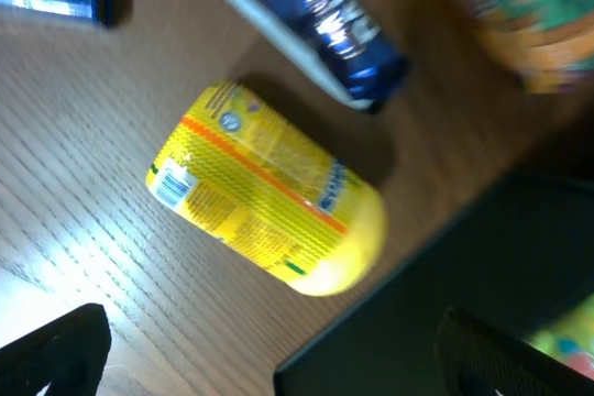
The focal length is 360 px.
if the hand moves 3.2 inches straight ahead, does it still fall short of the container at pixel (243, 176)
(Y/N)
N
